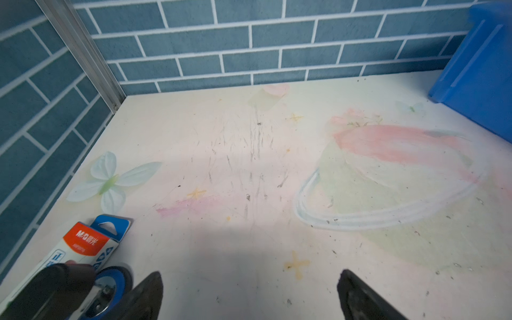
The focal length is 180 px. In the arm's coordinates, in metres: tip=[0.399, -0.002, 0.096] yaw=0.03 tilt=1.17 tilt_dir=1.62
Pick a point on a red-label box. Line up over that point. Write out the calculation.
Red-label box: pixel (82, 241)
Where the gripper would land: (254, 297)
Gap right in the image ≈ -0.169 m
Gap up in the image ≈ 0.042 m
Image right, in the arm's axes = (cos(yaw), sin(yaw)) = (cos(0.03), sin(0.03)) = (1.000, 0.030)
Image up, in the arm's axes = (-sin(yaw), cos(yaw)) = (-0.030, 1.000)
Move = gap right · image right + gap up · image up = -0.169 · (1.000, 0.030) + 0.042 · (-0.030, 1.000) = (-0.170, 0.037) m
Goal = tip + move = (0.399, -0.002) + (-0.170, 0.037) = (0.229, 0.035) m
Length of the move = √((-0.170)² + 0.037²) = 0.174 m
Lined up before moving (within 0.02 m)? 0.174 ≥ 0.02, so no
